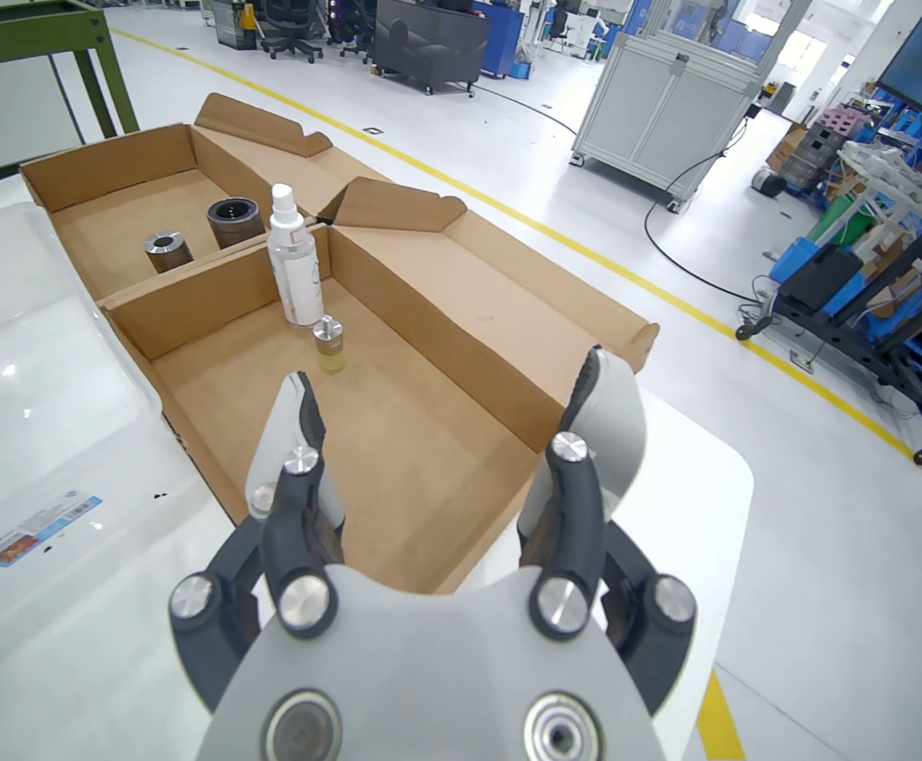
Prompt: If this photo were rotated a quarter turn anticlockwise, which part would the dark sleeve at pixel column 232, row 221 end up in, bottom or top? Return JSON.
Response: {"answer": "bottom"}

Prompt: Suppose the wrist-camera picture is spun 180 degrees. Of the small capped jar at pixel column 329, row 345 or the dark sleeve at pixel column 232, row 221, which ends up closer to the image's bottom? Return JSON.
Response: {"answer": "the dark sleeve"}

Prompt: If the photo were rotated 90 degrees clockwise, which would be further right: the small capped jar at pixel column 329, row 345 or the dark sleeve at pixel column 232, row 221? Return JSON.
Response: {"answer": "the dark sleeve"}

